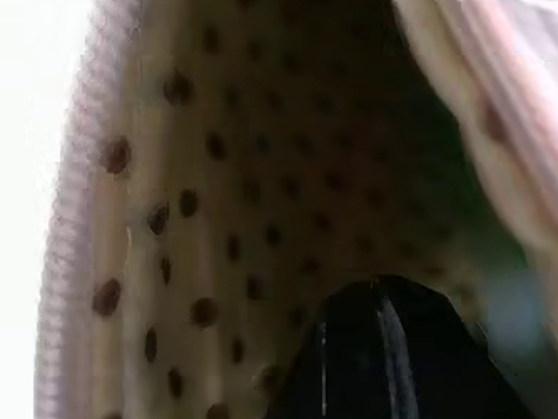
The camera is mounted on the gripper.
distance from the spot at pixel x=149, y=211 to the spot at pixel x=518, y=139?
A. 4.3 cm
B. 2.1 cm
A. 4.3 cm

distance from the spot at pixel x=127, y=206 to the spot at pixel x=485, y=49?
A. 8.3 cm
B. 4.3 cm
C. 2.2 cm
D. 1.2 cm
B. 4.3 cm

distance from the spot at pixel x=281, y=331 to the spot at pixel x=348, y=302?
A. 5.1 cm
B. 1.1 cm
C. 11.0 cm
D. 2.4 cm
D. 2.4 cm

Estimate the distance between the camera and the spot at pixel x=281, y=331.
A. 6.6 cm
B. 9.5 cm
B. 9.5 cm

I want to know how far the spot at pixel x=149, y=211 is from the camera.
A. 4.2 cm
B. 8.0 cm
B. 8.0 cm

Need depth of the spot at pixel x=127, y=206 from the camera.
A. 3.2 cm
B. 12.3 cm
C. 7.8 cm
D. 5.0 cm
C. 7.8 cm

